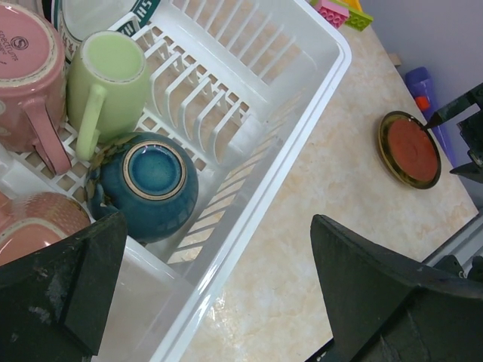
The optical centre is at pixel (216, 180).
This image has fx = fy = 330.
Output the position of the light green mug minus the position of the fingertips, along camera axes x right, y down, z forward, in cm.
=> -9.3, -10.2, 13.6
